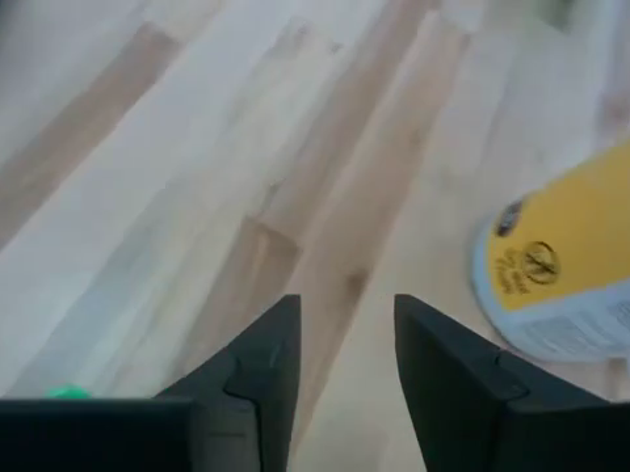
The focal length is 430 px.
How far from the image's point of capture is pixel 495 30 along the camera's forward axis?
387mm

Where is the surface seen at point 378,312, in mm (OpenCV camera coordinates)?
(38, 46, 253)

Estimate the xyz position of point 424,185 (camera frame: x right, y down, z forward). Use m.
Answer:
(0.077, -0.035, 0.298)

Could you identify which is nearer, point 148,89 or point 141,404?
point 141,404

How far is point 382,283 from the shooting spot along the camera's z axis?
26.1cm

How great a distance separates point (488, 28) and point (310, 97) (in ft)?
0.68

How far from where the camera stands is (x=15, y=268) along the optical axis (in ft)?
0.67

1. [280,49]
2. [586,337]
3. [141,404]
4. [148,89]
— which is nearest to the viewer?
[141,404]

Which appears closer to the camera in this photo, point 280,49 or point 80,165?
point 80,165

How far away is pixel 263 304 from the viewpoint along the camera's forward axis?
0.771 ft

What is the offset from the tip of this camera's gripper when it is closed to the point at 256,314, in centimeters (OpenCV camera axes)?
(-4.2, 2.3, 12.3)

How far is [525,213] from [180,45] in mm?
242

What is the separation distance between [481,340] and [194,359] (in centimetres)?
17.0

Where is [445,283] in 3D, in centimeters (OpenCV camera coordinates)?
(8.4, 3.1, 27.4)

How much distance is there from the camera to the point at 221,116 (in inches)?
10.63

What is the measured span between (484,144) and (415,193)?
0.275 feet

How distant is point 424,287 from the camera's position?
0.881ft

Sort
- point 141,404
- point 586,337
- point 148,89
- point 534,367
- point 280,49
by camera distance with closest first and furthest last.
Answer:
point 141,404, point 534,367, point 586,337, point 148,89, point 280,49

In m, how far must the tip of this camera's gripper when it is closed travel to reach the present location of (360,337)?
0.14

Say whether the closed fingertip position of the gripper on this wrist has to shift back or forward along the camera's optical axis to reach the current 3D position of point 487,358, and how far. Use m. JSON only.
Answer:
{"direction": "back", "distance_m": 0.039}

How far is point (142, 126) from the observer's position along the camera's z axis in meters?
0.25

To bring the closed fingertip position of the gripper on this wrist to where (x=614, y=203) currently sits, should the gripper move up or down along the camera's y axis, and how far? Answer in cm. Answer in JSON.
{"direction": "up", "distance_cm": 3.4}

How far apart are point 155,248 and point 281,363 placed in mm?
177

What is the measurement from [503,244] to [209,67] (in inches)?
8.60

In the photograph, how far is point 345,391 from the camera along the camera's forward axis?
0.758 feet

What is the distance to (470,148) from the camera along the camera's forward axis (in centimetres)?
32.4

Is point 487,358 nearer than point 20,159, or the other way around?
point 487,358
